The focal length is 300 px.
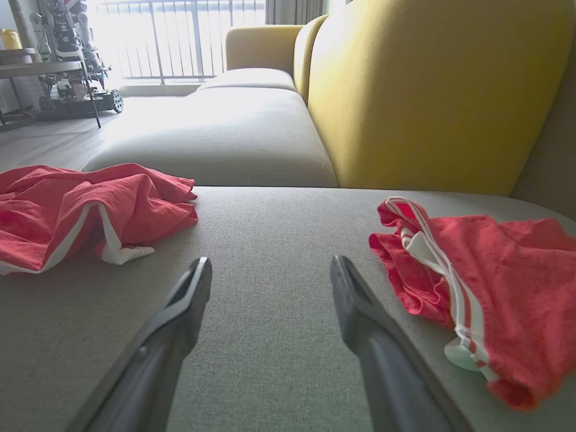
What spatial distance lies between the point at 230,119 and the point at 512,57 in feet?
1.994

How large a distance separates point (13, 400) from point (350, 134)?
1.868 ft

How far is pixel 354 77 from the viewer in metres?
0.574

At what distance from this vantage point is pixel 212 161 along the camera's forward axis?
604 mm

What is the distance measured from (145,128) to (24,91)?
8.143ft

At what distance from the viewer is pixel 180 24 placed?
120.69 inches

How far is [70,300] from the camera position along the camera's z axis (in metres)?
0.219

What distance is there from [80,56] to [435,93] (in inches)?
108.42

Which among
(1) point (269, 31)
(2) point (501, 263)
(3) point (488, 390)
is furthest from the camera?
(1) point (269, 31)

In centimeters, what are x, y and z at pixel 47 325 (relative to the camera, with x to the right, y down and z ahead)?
(-17.3, 7.9, 19.9)

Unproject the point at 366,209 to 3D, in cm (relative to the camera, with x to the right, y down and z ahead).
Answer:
(9.6, -0.8, 37.4)

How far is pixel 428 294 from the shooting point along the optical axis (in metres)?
0.231

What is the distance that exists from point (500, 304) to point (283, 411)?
155 mm

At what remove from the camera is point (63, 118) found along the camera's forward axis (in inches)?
90.74

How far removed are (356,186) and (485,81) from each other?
0.255 metres

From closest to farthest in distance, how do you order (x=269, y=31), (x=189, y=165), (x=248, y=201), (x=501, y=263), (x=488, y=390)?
(x=488, y=390) → (x=501, y=263) → (x=248, y=201) → (x=189, y=165) → (x=269, y=31)

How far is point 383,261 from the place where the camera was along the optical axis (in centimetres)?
26.5

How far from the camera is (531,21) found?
42.0cm

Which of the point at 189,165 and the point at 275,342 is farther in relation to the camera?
the point at 189,165

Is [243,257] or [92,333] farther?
[243,257]

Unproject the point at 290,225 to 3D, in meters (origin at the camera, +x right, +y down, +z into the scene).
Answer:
(0.003, 0.011, 0.325)

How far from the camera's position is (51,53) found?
2.120m

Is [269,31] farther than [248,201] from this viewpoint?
Yes
